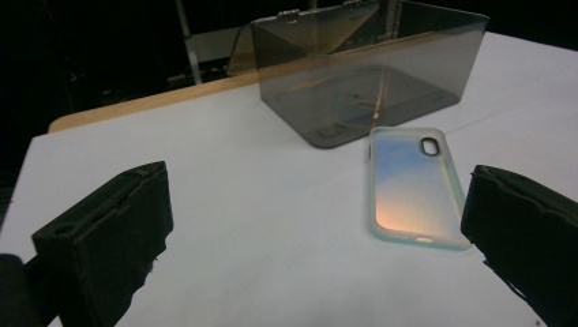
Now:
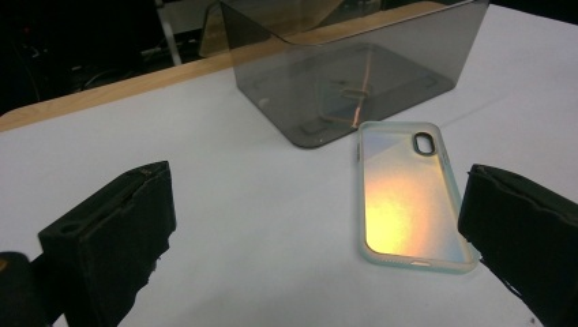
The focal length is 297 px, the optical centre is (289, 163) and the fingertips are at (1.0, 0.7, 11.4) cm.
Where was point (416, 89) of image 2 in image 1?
[424, 102]
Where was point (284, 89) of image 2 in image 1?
[305, 96]
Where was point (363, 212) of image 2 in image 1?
[373, 199]
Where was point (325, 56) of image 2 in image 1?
[342, 74]
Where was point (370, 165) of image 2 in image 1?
[380, 163]
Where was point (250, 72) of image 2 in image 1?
[274, 85]
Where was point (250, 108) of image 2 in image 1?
[272, 116]
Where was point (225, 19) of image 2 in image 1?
[254, 40]
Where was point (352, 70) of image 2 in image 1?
[365, 86]
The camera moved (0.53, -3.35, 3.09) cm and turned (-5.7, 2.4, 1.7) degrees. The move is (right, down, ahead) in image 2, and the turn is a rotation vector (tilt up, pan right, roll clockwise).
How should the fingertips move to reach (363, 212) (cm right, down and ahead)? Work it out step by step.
Same point in image 1: (373, 199)
Lens distortion: small
Without the rotation = (373, 199) rotated by (5.7, -2.4, -1.7) degrees = (360, 167)
Disparity in y = 167 - 212 = -45 px
Pixels from centre = 167 - 163 = 4 px
Depth = (focal length * move down - pixels from centre * move ahead) / disparity = (297 * (-3.35) - 4 * 3.09) / (-45) = (-994.95 - 12.36) / (-45) = -1007.31 / (-45) = 22.4 cm
Right of the camera = (x - centre x) * depth / focal length = (363 - 289) * 22.4 / 297 = 5.6 cm
Down from the camera = (y - centre y) * depth / focal length = (212 - 163) * 22.4 / 297 = 3.7 cm
Offset = (right, down, depth) - fingertips = (5.6, 3.7, 22.4) - (1.0, 0.7, 11.4) = (4.6, 3.0, 11.0) cm
Between the fingers? no
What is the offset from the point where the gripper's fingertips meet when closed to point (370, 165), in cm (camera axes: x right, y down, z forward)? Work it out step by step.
Same point in image 1: (380, 163)
Lens distortion: small
Without the rotation = (380, 163) rotated by (5.7, -2.4, -1.7) degrees = (367, 131)
Disparity in y = 131 - 165 = -34 px
Pixels from centre = 131 - 163 = -32 px
Depth = (focal length * move down - pixels from centre * move ahead) / disparity = (297 * (-3.35) - (-32) * 3.09) / (-34) = (-994.95 - (-98.88)) / (-34) = -896.07 / (-34) = 26.4 cm
Right of the camera = (x - centre x) * depth / focal length = (370 - 289) * 26.4 / 297 = 7.2 cm
Down from the camera = (y - centre y) * depth / focal length = (165 - 163) * 26.4 / 297 = 0.2 cm
Offset = (right, down, depth) - fingertips = (7.2, 0.2, 26.4) - (1.0, 0.7, 11.4) = (6.2, -0.5, 15.0) cm
Between the fingers? no
